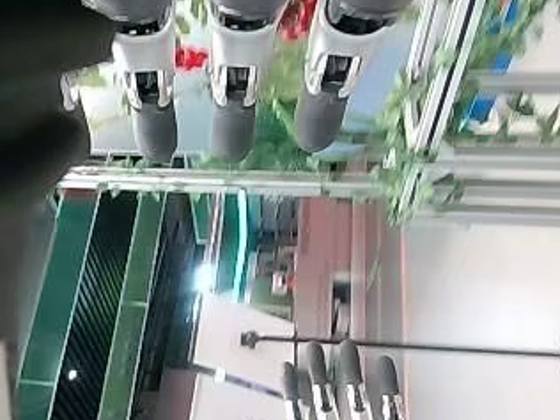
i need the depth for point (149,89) 0.185 m
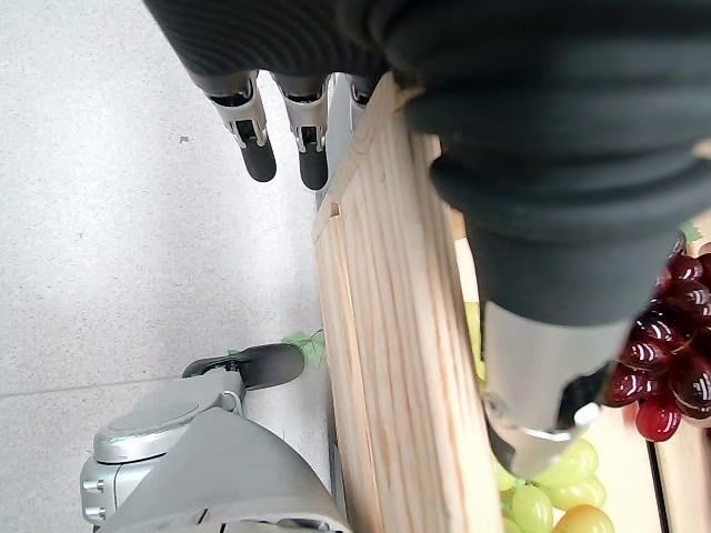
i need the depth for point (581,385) 0.069 m
